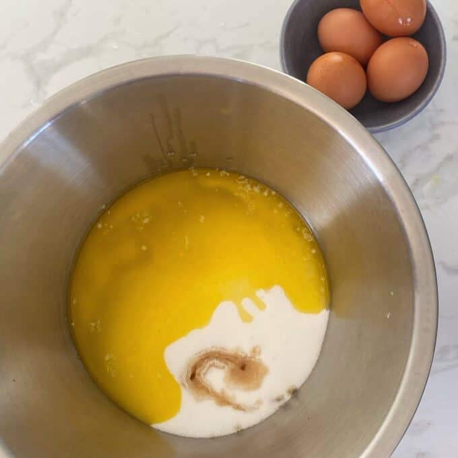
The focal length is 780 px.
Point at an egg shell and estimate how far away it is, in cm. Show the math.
Position in the image: (348, 34)
Edges: (320, 21), (377, 47)
Size in the image = √((377 - 320)² + (47 - 21)²) = 63 px
Actual size ≈ 4.3 cm
Depth = focal length · actual size / size in the image = 780 · 4.3 / 63 = 53.2 cm
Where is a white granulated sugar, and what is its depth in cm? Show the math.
Position in the image: (239, 335)
Edges: (162, 430), (326, 310)
Size in the image = √((326 - 162)² + (430 - 310)²) = 203 px
Actual size ≈ 14.0 cm
Depth = focal length · actual size / size in the image = 780 · 14.0 / 203 = 53.8 cm
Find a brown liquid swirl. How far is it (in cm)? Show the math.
Position in the image: (232, 378)
Edges: (184, 376), (266, 374)
Size in the image = √((266 - 184)² + (376 - 374)²) = 82 px
Actual size ≈ 5.6 cm
Depth = focal length · actual size / size in the image = 780 · 5.6 / 82 = 53.3 cm
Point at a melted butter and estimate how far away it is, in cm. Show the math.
Position in the image: (180, 276)
Edges: (79, 353), (283, 199)
Size in the image = √((283 - 79)² + (353 - 199)²) = 256 px
Actual size ≈ 18.1 cm
Depth = focal length · actual size / size in the image = 780 · 18.1 / 256 = 55.1 cm
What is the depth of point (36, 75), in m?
0.557
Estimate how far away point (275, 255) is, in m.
0.551
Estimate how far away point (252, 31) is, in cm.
55.8
